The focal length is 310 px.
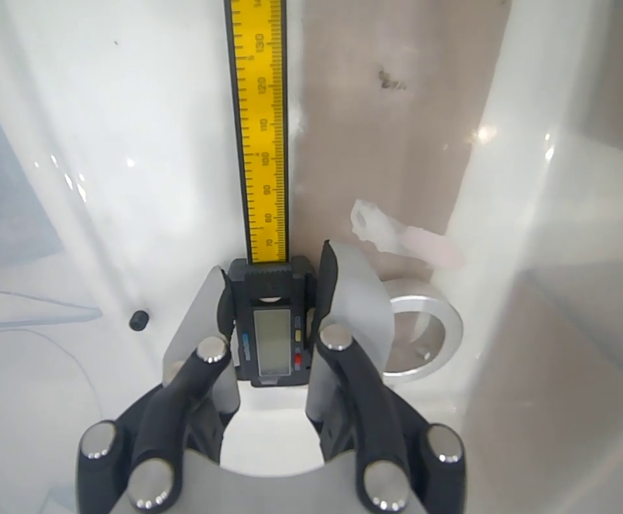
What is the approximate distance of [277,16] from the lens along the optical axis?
0.077 m

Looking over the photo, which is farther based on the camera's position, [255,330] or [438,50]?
[255,330]

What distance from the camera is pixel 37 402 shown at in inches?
6.70

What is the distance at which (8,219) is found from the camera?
108mm

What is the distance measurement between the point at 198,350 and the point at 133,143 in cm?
7.3

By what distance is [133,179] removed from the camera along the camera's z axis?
10.5 centimetres

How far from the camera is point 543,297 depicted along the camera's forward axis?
0.423 ft

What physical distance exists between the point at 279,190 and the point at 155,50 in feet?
0.179

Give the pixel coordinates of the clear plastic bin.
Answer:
(574, 269)

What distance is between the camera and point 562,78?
0.326 feet

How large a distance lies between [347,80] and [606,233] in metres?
0.091

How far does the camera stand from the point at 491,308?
0.475 ft

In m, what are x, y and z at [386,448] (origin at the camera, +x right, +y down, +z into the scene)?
(0.015, 0.039, 0.062)

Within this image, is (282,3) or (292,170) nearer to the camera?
(282,3)

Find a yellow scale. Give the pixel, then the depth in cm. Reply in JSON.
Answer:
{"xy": [255, 107], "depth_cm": 8.7}

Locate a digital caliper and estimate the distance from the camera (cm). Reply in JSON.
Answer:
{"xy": [271, 333], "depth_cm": 11.8}

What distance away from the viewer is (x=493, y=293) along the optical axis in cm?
14.1

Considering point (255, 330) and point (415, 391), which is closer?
point (255, 330)

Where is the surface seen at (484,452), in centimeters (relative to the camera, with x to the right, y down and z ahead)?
(9.3, 10.4, 16.5)

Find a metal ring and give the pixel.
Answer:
(425, 339)

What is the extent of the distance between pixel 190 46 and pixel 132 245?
74mm
